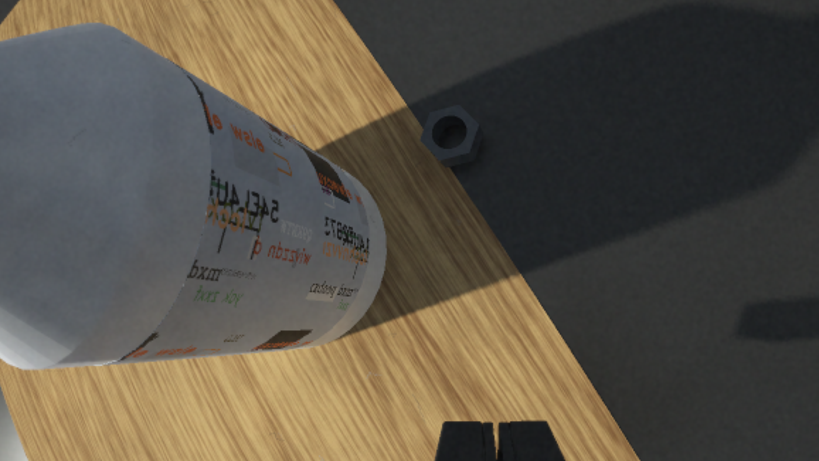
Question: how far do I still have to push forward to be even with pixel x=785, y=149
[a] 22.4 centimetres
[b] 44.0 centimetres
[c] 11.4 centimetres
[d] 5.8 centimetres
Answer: [d] 5.8 centimetres

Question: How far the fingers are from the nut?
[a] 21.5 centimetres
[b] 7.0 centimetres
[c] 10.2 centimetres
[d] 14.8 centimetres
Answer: [c] 10.2 centimetres

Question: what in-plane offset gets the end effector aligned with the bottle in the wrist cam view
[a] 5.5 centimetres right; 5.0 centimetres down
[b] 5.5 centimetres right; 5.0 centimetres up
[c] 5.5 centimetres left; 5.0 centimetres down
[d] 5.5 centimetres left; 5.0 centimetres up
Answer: [d] 5.5 centimetres left; 5.0 centimetres up

